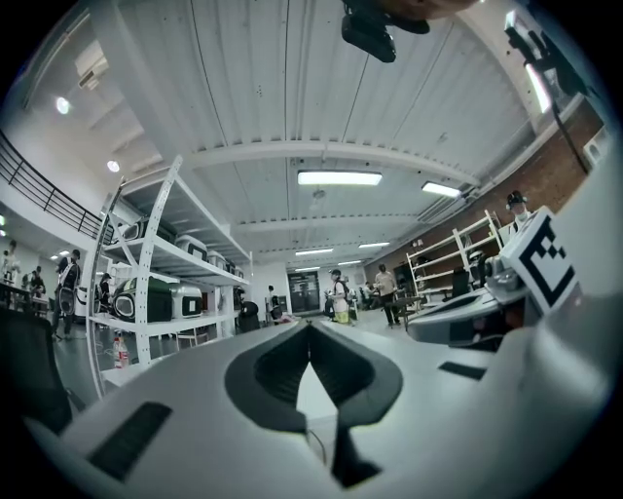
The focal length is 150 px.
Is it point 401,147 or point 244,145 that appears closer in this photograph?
point 244,145

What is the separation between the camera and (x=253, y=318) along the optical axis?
1.643m

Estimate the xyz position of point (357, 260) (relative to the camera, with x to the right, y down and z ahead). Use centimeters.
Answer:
(173.8, 37.7, 528.4)

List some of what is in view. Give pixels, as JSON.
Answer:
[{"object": "white shelving rack", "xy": [147, 283]}]

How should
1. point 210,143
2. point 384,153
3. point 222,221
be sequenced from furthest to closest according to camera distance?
point 222,221 → point 384,153 → point 210,143

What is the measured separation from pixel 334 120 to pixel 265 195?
1.586 metres

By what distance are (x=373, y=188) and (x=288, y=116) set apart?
1.973 meters

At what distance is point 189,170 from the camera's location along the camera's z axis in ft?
4.532

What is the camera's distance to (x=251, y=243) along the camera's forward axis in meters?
4.134

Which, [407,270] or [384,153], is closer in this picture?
[384,153]

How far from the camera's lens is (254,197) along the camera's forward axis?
2389 mm

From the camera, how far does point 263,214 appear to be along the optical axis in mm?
2939

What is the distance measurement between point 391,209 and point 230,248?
11.926ft

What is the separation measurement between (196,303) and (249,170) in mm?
1790

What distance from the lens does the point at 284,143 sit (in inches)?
58.19

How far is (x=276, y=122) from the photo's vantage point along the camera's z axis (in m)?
1.272

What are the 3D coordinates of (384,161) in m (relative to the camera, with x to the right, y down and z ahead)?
(1.015, -1.227, 1.702)

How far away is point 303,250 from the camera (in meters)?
4.466
